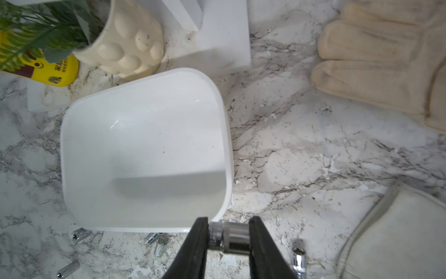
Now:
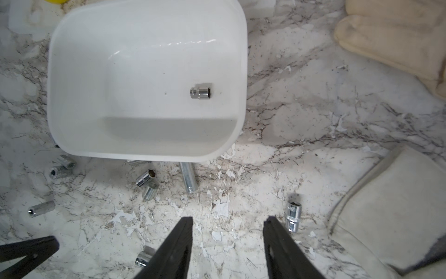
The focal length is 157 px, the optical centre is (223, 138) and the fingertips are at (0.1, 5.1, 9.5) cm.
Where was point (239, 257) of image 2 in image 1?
out of view
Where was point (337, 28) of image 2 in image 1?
[313, 75]
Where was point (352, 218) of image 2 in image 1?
[360, 262]
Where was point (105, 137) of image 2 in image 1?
[116, 200]
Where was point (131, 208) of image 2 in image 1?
[146, 263]
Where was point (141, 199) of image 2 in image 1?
[154, 254]
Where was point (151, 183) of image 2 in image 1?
[161, 238]
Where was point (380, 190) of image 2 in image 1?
[385, 231]
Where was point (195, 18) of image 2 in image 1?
[178, 90]
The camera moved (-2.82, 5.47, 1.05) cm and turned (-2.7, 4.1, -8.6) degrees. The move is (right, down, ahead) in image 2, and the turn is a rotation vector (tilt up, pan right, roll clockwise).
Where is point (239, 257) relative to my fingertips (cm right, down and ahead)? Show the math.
Match in image 1: out of view, so can't triangulate
Depth ≈ 20.9 cm
Right of the camera ≈ 2.1 cm
Down from the camera ≈ 14.9 cm
Offset = (right, down, depth) - fingertips = (2.1, 14.9, 20.9) - (0.1, 5.1, 9.5) = (2.0, 9.8, 11.4) cm
Would the fingertips close on that exact spot? no
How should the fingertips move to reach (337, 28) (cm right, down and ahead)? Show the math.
Match in image 1: (313, 75)
Lens distortion: small
Corrected for the turn = (313, 75) rotated by (2.7, -4.1, 8.6) degrees = (309, 82)
Parallax in y = 82 - 28 = 54 px
Pixels from centre = 82 - 138 = -56 px
Depth = (focal length × move down - pixels from centre × move ahead) / parallax = (157 × 5.47 - (-56) × 1.05) / 54 = (858.79 - (-58.8)) / 54 = 917.59 / 54 = 17.0 cm
Right of the camera ≈ 12.4 cm
Down from the camera ≈ -11.2 cm
Offset = (right, down, depth) - fingertips = (12.4, -11.2, 17.0) - (0.1, 5.1, 9.5) = (12.3, -16.3, 7.5) cm
Would the fingertips close on that exact spot? no
